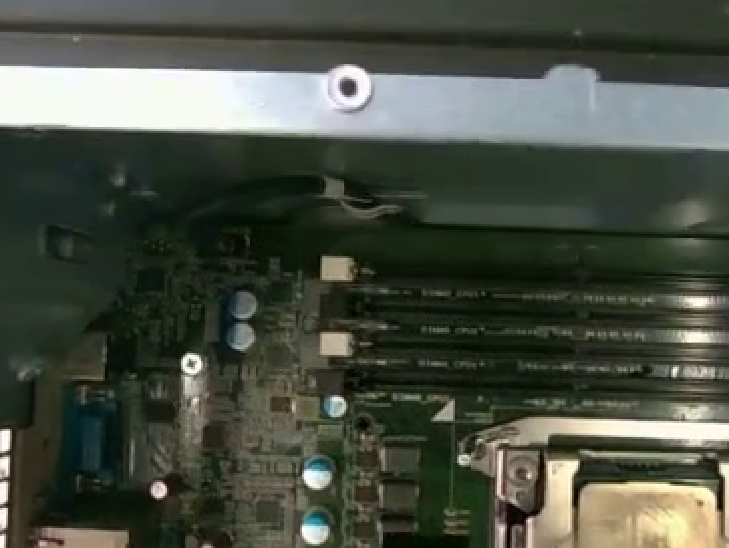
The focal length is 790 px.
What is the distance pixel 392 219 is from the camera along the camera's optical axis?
0.718 feet

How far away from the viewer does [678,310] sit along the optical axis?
0.738ft

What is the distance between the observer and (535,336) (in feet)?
0.740

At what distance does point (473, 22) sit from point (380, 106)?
0.013 metres

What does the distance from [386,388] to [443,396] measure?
0.055 feet

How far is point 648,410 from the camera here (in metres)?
0.224

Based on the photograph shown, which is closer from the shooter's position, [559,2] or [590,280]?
[559,2]

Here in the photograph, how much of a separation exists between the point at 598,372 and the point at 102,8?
0.592 feet

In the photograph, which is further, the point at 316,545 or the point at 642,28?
the point at 316,545

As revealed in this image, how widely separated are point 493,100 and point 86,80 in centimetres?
4.2

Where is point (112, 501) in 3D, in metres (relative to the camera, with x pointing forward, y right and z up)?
(0.214, -0.068, -0.062)

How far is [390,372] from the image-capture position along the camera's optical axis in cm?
22.5

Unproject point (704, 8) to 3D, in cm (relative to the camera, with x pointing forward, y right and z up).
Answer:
(7.9, 3.5, 2.7)

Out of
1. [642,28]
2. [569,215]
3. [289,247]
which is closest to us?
[642,28]

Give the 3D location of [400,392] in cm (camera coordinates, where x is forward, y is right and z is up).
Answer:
(22.5, 1.0, -3.4)

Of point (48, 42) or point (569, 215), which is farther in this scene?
point (569, 215)

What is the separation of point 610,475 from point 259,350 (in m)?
0.105

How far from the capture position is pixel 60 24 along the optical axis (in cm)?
8.1

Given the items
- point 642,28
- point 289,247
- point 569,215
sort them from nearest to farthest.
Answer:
point 642,28 < point 569,215 < point 289,247

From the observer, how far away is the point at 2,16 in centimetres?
8.1

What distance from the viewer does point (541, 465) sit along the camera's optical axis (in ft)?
0.719

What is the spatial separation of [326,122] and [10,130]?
0.112 ft

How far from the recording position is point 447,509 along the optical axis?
22.4cm
